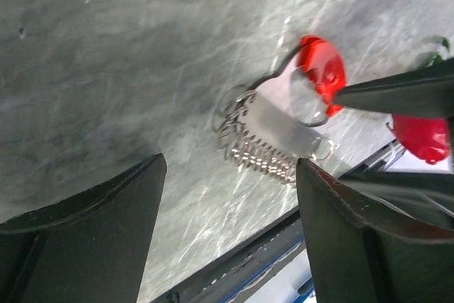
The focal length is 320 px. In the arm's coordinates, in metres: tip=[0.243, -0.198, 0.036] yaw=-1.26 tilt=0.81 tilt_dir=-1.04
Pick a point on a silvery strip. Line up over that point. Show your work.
Silvery strip: pixel (278, 123)
Spot straight below the gripper: (192, 133)
Gap right in the picture ≈ 0.072 m
Gap up in the picture ≈ -0.037 m, ignoring height (the point only appears above the landing spot because of the viewpoint)
Picture right, in the arm's axes = (cos(yaw), sin(yaw)) = (cos(-1.26), sin(-1.26)) = (0.306, -0.952)
Picture up, in the arm's axes = (-sin(yaw), cos(yaw)) = (0.952, 0.306)
Move = gap right × picture right + gap up × picture up = 0.072 × (0.306, -0.952) + (-0.037) × (0.952, 0.306) = (-0.013, -0.080) m
New position = tip + move = (0.243, -0.198) + (-0.013, -0.080) = (0.230, -0.278) m
Distance to move = √((-0.013)² + (-0.080)²) = 0.081 m
Lined up before the move (within 0.02 m)? 0.081 ≥ 0.02, so no
